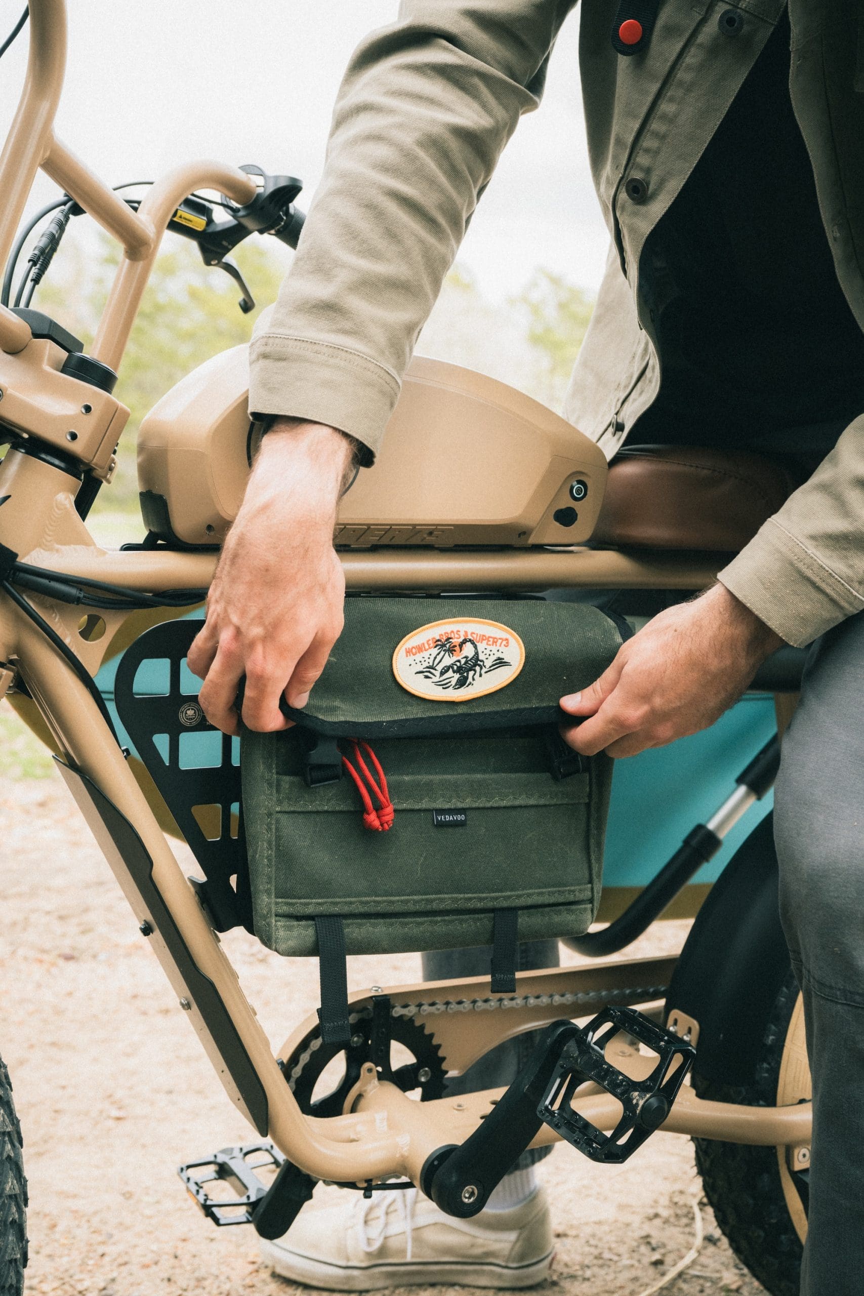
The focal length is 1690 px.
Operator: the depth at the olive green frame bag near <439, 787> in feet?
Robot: 4.6 feet or so.
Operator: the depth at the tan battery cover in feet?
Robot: 4.6 feet or so.
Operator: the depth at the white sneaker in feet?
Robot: 5.7 feet or so.
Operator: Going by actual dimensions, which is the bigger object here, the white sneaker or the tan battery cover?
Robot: The tan battery cover, by longest dimension.
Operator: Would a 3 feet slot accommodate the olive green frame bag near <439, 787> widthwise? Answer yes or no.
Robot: Yes
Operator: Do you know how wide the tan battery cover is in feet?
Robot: Around 0.5 feet across.
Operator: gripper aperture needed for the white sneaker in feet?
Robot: Close to 0.3 feet.
